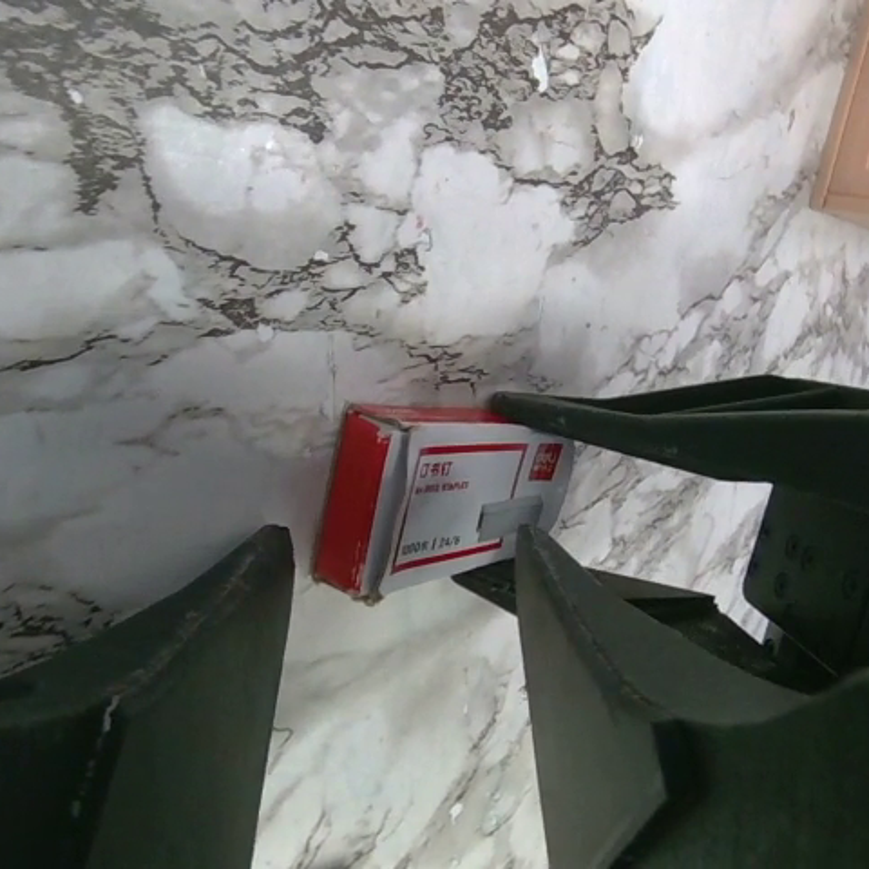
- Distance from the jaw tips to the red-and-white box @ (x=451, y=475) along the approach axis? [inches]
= 0.7
